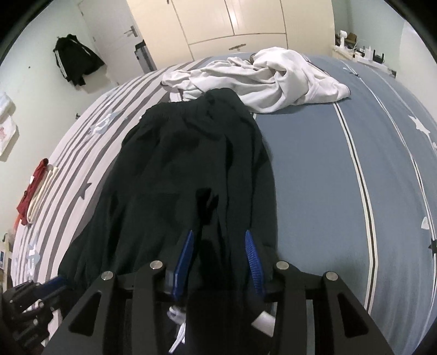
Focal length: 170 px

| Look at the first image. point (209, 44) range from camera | 101.7 cm |
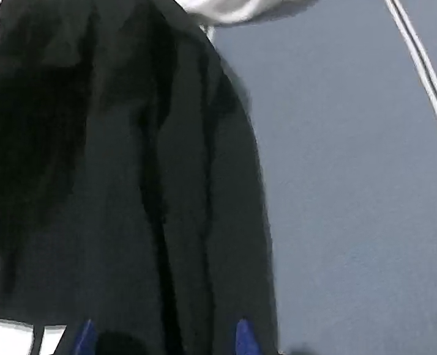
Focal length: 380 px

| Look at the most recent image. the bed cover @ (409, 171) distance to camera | 19.6 cm |
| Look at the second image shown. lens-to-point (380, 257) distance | 17.1 cm |
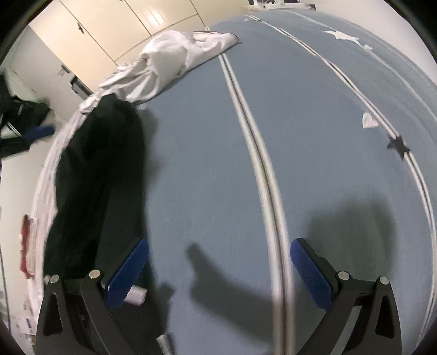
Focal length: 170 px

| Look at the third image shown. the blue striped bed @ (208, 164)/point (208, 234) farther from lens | the blue striped bed @ (208, 164) |
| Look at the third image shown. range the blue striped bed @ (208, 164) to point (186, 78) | 21.0 cm |
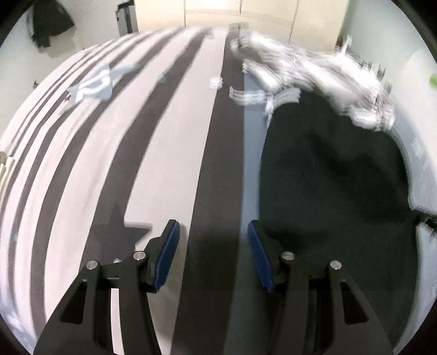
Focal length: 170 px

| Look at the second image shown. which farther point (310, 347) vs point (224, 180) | point (224, 180) |
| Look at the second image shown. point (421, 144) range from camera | 20.6 cm |
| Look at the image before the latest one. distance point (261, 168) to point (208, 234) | 7.2 cm |
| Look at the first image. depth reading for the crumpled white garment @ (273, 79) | 25.2 cm |
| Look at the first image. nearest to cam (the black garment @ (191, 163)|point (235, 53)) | the black garment @ (191, 163) |
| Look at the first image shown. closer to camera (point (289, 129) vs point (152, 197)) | point (152, 197) |
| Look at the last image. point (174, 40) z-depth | 37.2 cm |
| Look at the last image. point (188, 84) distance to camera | 23.6 cm |
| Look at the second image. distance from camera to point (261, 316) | 16.0 cm |
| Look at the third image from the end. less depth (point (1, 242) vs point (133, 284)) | point (133, 284) |
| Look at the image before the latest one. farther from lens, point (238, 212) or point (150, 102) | point (150, 102) |
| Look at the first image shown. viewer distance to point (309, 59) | 43.7 cm |
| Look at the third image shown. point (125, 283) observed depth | 7.1 cm |
